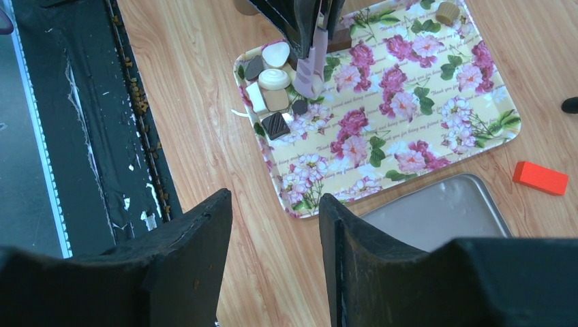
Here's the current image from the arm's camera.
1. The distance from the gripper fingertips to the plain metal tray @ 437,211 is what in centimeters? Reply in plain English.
Straight-line range from the fingertips to the plain metal tray @ 437,211: 26.8 cm.
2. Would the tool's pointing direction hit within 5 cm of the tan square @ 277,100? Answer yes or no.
no
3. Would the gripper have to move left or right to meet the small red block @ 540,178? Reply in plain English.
Relative to my fingers, the small red block @ 540,178 is on my right.
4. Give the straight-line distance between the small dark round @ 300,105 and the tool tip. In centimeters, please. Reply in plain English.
The distance separating the small dark round @ 300,105 from the fingertips is 22.2 cm.
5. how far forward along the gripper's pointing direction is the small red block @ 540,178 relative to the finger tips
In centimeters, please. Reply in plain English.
In the pointing direction, the distance still to close between the jaws and the small red block @ 540,178 is 11.7 cm.
